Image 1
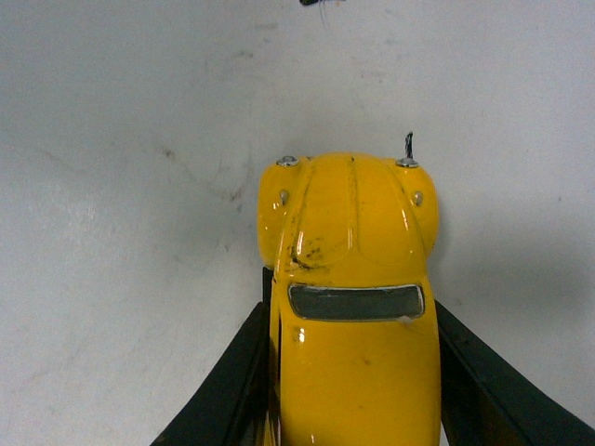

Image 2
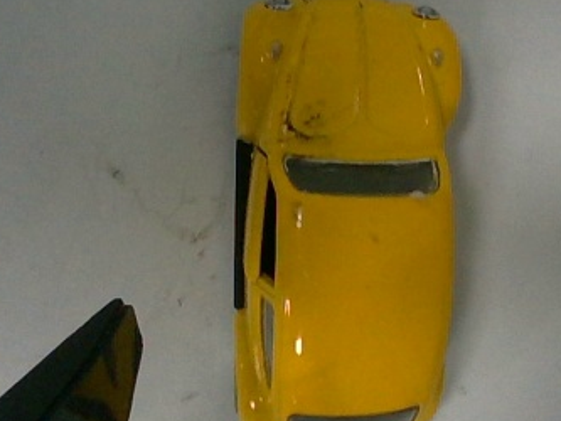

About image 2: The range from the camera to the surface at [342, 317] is 4.8in.
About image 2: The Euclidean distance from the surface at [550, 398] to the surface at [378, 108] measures 3.9in.
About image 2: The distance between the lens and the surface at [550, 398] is 6.8in.
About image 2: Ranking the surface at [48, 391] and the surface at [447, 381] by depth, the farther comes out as the surface at [447, 381].
